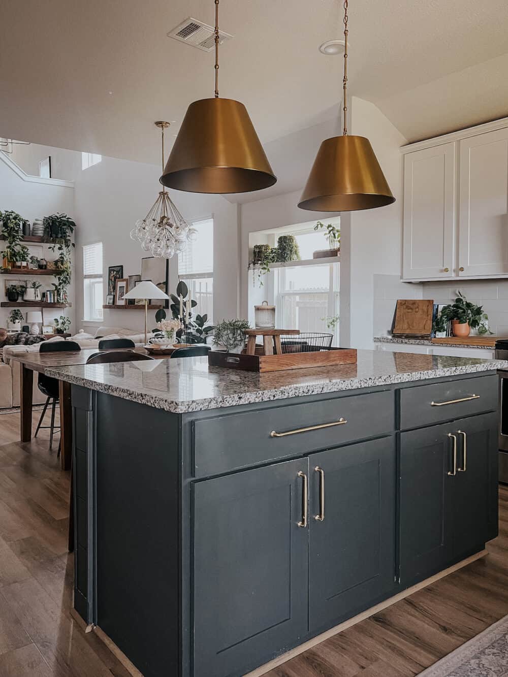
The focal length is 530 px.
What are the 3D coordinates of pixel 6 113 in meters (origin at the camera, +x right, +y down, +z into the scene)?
(-2.08, -1.90, 4.46)

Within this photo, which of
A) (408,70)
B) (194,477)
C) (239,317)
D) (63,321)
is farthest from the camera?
(63,321)

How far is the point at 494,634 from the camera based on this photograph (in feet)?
6.22

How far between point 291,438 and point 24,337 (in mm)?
7239

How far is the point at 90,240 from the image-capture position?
1034 centimetres

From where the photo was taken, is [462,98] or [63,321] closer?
[462,98]

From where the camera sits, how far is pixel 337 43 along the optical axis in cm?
329

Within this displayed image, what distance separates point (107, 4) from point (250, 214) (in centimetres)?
334

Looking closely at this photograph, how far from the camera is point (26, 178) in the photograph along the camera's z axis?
34.5 ft

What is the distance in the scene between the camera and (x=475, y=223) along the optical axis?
405 cm

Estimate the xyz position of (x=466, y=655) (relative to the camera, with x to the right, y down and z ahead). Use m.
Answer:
(0.71, 1.07, 1.78)

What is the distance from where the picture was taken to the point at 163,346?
4.62 metres

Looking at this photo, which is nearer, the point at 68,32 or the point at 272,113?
the point at 68,32

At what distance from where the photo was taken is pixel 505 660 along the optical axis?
1760 millimetres

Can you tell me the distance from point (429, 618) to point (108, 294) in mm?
8475

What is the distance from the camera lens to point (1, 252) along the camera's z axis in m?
10.1

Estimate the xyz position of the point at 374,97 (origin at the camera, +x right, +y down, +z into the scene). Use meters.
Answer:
(0.95, -1.90, 4.17)

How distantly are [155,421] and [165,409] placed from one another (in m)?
0.11

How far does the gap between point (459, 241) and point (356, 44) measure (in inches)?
66.2

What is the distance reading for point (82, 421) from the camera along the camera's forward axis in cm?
191

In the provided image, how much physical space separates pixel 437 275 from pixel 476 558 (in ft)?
8.11

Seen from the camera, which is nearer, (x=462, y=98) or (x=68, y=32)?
(x=68, y=32)

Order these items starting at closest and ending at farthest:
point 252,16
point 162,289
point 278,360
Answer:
1. point 278,360
2. point 252,16
3. point 162,289
